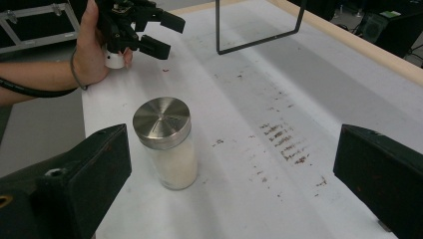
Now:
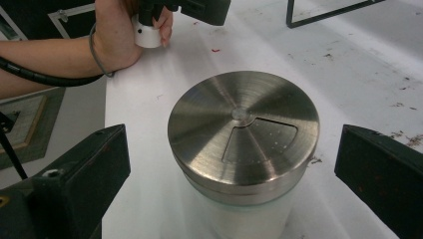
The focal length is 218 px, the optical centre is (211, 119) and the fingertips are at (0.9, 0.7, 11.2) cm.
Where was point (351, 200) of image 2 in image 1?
[234, 161]
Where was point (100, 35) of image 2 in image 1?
[79, 61]
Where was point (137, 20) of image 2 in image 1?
[106, 48]
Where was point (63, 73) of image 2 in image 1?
[47, 87]
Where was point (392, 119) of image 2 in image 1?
[266, 116]
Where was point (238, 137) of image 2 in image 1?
[161, 124]
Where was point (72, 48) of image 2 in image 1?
[56, 69]
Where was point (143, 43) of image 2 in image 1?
[110, 65]
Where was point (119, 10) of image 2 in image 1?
[94, 45]
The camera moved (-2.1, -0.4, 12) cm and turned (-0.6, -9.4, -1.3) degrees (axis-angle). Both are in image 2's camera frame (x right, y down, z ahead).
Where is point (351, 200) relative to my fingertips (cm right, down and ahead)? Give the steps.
In image 1: (234, 161)
Lens distortion: small
With the camera's turn undone = (234, 161) rotated by (0.6, 9.4, 1.3) degrees = (270, 161)
Shift in x = 270 - 351 = -81 px
Pixels from centre = 270 - 211 = 59 px
Depth = (focal length * move right - pixels from centre * move ahead) / shift = (218 * (-2.1) - 59 * 12) / (-81) = (-457.8 - 708) / (-81) = -1165.8 / (-81) = 14.4 cm
Right of the camera ~ 9.4 cm
Down from the camera ~ 5.5 cm
From the fingertips = (right, down, depth) - fingertips = (9.4, 5.5, 14.4) - (0.9, 0.7, 11.2) = (8.5, 4.8, 3.2) cm
Between the fingers? no
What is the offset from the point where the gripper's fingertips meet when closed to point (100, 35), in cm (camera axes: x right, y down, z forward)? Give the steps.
In image 1: (79, 61)
Lens distortion: small
With the camera's turn undone = (79, 61) rotated by (0.6, 9.4, 1.3) degrees = (125, 61)
Shift in y = 61 - 35 = 26 px
Pixels from centre = 61 - 119 = -58 px
Depth = (focal length * move down - pixels from centre * move ahead) / shift = (218 * (-0.4) - (-58) * 12) / 26 = (-87.2 - (-696)) / 26 = 608.8 / 26 = 23.4 cm
Right of the camera ~ -12.1 cm
Down from the camera ~ -9.1 cm
From the fingertips = (right, down, depth) - fingertips = (-12.1, -9.1, 23.4) - (0.9, 0.7, 11.2) = (-13.0, -9.8, 12.2) cm
Between the fingers? no
